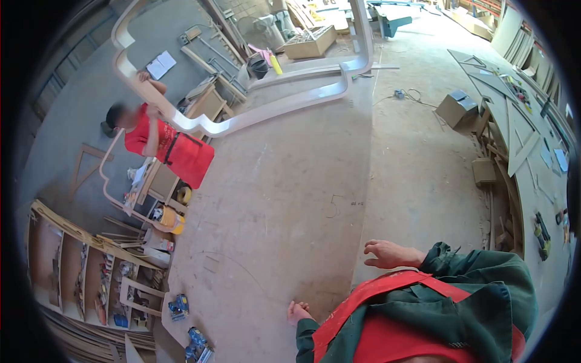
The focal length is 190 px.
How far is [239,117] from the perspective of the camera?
126.8 centimetres

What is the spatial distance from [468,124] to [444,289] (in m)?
2.411

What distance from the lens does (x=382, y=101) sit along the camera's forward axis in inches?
78.58

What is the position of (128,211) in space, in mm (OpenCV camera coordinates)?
(-1820, 238, 1385)

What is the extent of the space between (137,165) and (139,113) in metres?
1.331

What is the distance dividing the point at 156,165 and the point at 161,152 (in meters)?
0.635

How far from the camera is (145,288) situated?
1.325 metres

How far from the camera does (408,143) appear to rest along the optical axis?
1.664m

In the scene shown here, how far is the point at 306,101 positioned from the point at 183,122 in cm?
90.6

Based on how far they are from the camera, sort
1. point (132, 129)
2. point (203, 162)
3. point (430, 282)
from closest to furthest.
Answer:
point (430, 282)
point (132, 129)
point (203, 162)

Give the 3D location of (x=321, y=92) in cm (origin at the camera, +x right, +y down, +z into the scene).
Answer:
(16.0, -63.6, 110.7)

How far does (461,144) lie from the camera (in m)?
1.442

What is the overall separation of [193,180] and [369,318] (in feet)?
5.441

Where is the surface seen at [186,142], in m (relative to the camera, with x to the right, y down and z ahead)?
(-0.943, -0.394, 1.344)

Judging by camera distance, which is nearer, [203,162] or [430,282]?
[430,282]

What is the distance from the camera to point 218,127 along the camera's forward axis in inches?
49.60

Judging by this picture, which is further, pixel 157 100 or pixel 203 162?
pixel 203 162

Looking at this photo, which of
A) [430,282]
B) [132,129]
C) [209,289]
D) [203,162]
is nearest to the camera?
[430,282]

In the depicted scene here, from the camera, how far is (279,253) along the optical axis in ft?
2.409

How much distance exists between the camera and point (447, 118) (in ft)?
5.149

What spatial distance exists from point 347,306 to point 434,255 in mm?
246

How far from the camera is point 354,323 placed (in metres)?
0.235

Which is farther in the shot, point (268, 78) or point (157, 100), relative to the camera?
point (268, 78)
